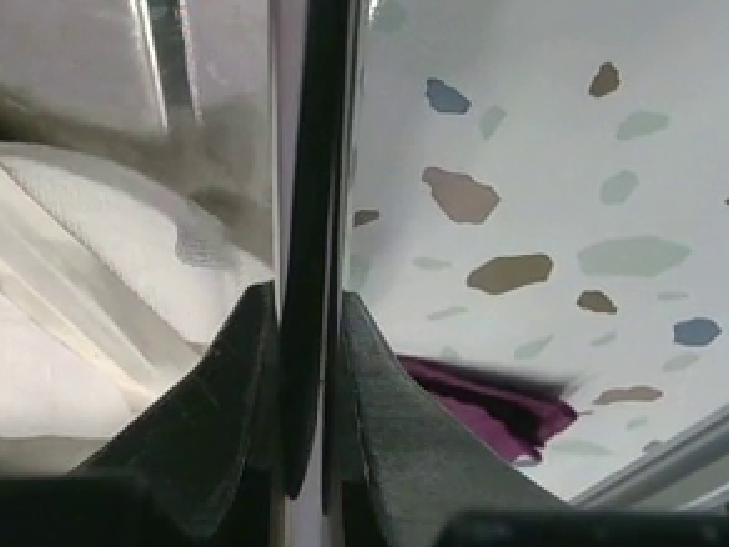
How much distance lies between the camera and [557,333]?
0.833ft

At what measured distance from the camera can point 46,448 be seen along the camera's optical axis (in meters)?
0.219

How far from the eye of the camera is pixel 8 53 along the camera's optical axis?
0.165m

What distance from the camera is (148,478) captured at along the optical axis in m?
0.080

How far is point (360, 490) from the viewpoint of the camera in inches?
3.05

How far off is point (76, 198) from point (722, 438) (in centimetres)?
22.2

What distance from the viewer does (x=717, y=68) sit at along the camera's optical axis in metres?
0.169

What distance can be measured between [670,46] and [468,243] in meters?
0.068

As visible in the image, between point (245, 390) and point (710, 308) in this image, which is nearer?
point (245, 390)

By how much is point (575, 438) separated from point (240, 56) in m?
0.197

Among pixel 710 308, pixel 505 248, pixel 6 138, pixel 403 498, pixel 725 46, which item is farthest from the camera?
pixel 710 308

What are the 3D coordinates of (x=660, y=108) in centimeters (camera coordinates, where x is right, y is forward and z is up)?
(5.3, 17.8, 3.0)

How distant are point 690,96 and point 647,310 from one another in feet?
0.264

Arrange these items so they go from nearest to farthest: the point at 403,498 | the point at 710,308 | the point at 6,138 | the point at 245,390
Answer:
the point at 403,498
the point at 245,390
the point at 6,138
the point at 710,308

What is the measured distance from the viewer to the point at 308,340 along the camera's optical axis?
12.2 cm

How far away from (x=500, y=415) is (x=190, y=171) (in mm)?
130

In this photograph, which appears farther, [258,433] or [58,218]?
[58,218]

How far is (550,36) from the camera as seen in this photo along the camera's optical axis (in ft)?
0.533

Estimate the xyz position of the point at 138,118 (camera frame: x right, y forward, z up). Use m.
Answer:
(-0.042, 0.179, 0.029)

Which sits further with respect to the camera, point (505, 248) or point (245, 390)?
point (505, 248)

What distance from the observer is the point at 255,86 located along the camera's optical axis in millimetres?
168

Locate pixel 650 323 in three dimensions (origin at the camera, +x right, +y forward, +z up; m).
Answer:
(0.071, 0.249, -0.012)
